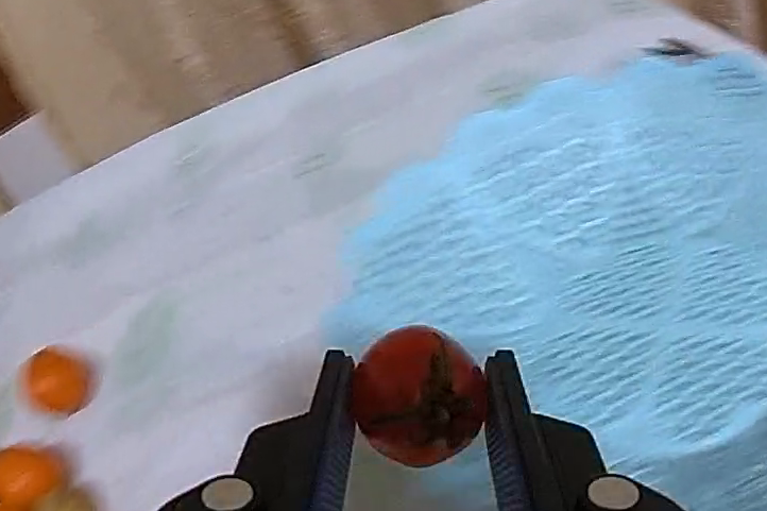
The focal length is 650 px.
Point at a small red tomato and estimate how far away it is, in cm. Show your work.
Location: (419, 394)
Edges: (376, 340), (457, 452)
Size in pixels = sqrt((457 - 376)**2 + (452 - 340)**2) = 138 px
Real size ~ 2.5 cm
Depth = focal length * real size / size in pixels = 650 * 2.5 / 138 = 11.8 cm
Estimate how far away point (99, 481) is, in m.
0.262
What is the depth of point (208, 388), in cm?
29.1
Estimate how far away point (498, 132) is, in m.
0.276
